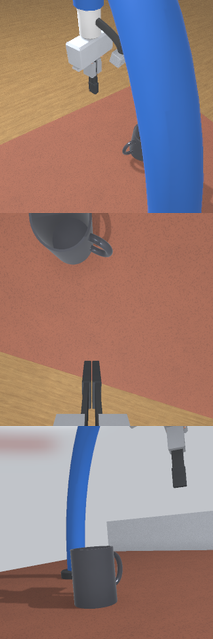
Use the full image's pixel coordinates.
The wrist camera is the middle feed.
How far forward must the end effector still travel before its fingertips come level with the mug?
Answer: approx. 0.185 m
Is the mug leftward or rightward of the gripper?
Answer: left
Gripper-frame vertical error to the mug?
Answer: 0.176 m up
